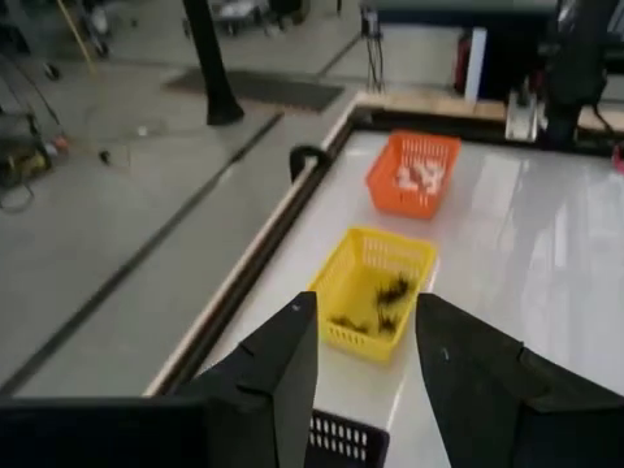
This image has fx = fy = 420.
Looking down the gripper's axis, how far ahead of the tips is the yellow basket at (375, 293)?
~36 centimetres
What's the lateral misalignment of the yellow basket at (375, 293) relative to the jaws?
4 centimetres to the right
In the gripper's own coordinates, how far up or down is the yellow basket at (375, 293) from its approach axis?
18 centimetres down
